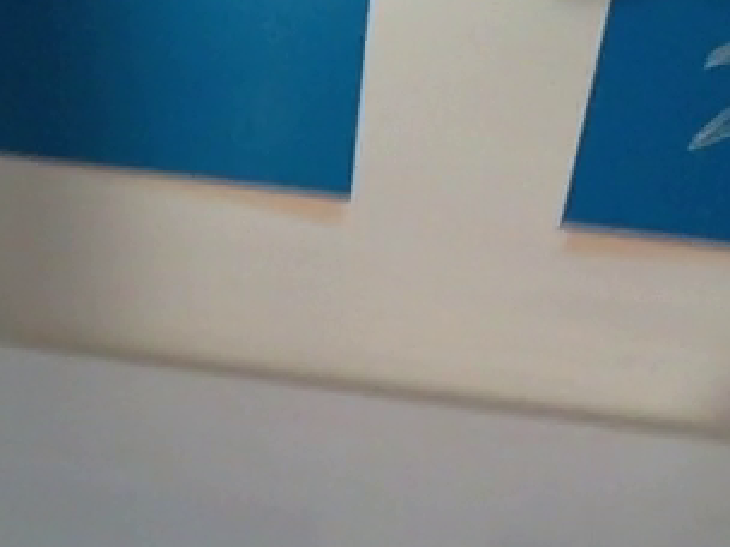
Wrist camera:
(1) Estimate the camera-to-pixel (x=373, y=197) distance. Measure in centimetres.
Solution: 55.5
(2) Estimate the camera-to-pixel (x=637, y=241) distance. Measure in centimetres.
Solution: 55.2
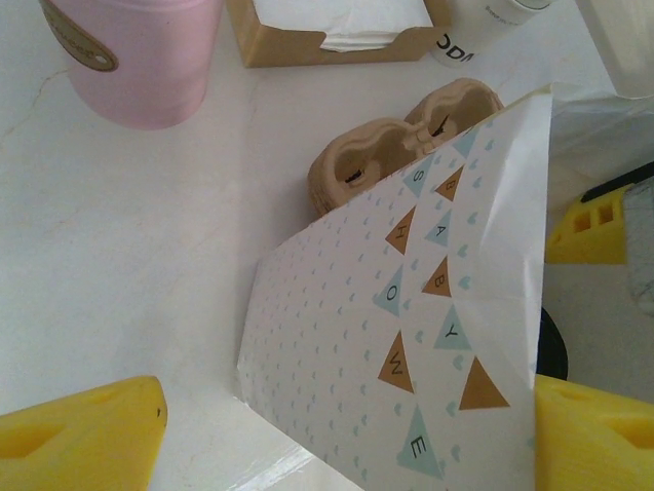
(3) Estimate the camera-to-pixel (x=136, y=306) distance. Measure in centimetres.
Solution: 29.6
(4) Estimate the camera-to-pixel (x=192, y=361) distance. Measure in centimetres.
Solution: 30.3
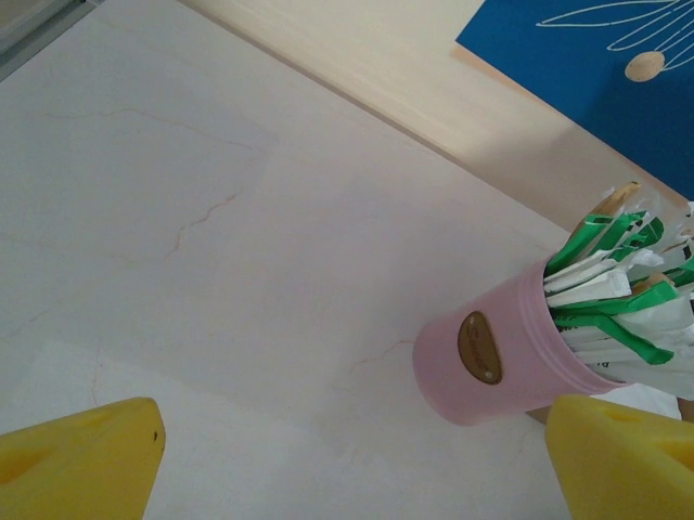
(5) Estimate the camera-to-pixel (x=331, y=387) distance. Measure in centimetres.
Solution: 35.2
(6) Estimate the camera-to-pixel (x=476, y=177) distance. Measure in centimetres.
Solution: 62.1
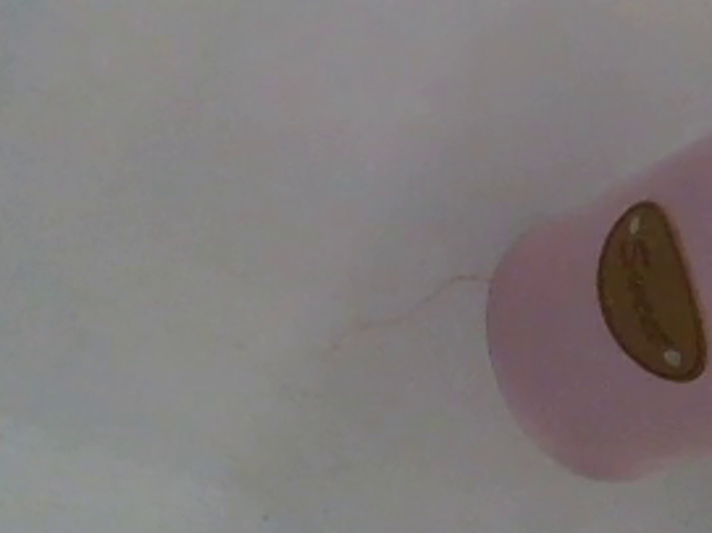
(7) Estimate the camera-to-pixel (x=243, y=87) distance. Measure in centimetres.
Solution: 37.9
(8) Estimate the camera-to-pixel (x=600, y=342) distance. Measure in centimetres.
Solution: 34.4
